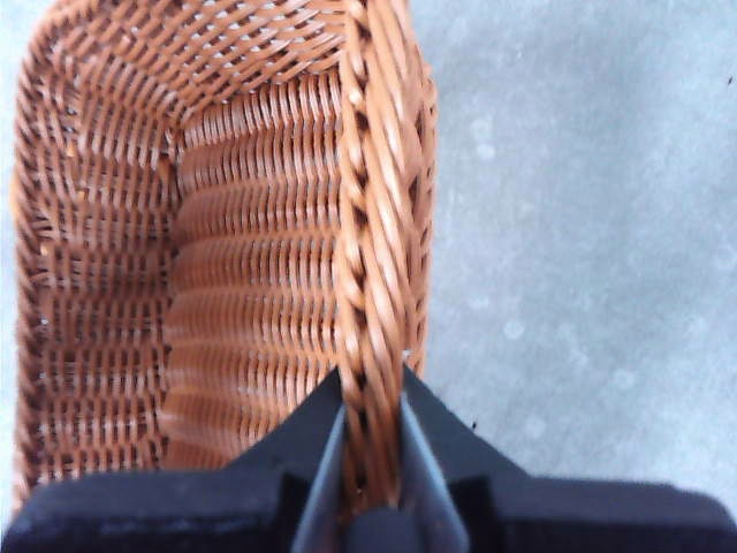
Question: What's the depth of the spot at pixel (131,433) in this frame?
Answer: 23.3 centimetres.

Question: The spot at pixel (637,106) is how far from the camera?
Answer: 29.9 centimetres.

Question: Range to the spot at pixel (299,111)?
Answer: 22.1 centimetres.

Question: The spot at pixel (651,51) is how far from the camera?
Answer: 30.1 centimetres.

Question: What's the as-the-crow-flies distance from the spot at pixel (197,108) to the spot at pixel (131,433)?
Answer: 15.4 centimetres.

